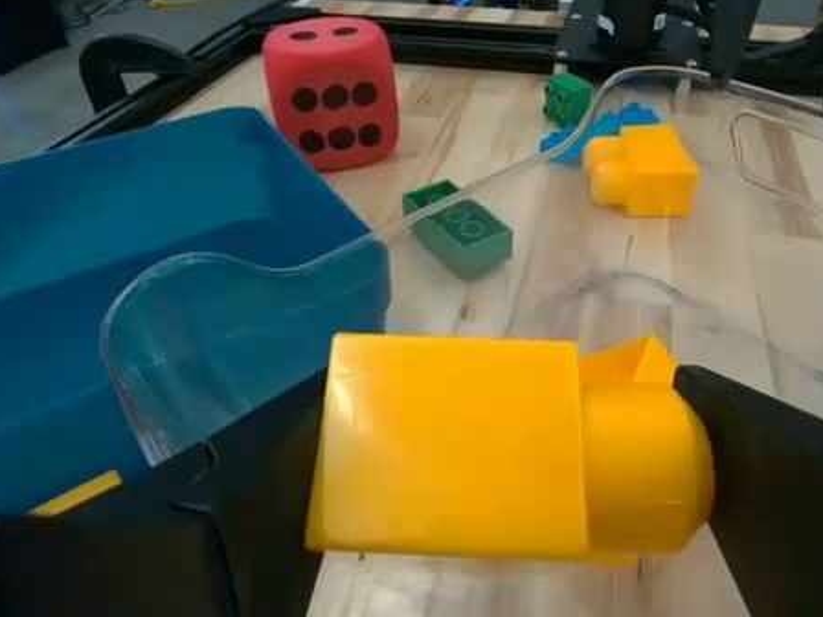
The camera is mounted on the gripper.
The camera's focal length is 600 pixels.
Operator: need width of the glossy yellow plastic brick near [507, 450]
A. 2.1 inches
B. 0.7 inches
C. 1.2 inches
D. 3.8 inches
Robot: C.
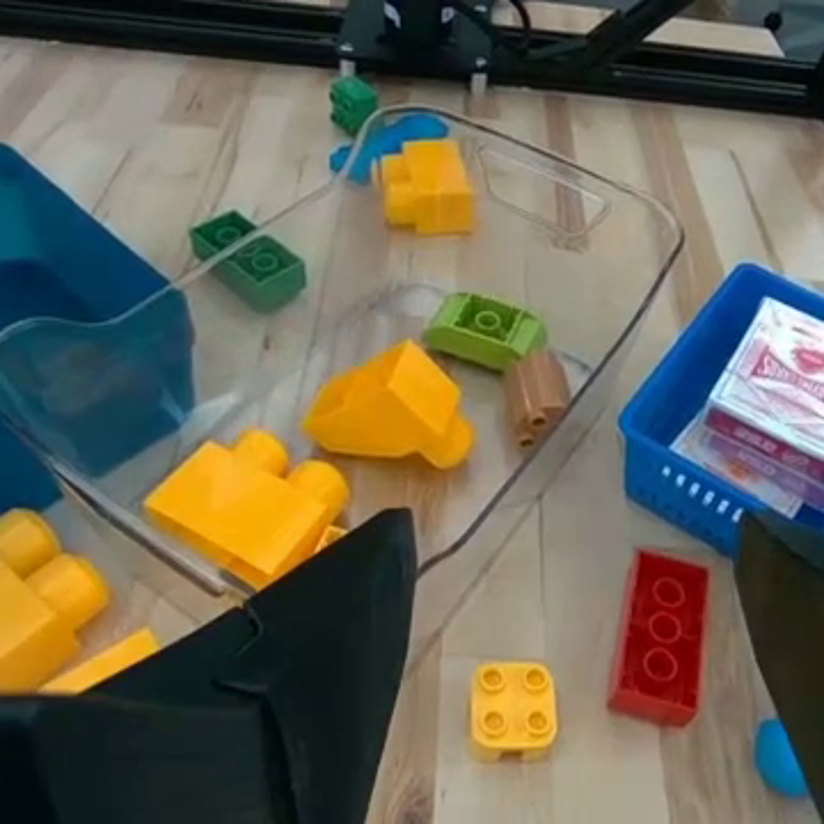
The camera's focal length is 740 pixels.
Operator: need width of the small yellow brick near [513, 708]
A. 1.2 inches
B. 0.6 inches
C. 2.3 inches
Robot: A.
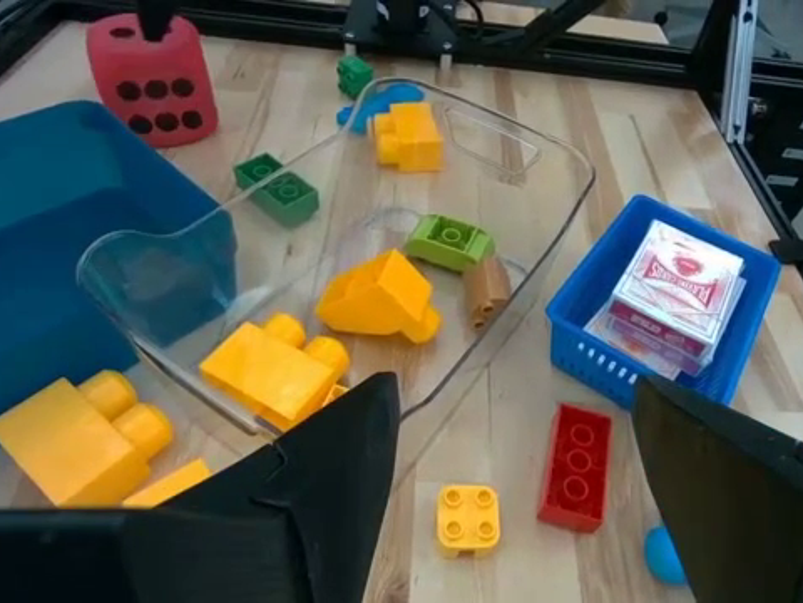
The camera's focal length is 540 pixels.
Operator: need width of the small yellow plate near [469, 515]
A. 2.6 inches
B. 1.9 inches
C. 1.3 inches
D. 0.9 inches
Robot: C.
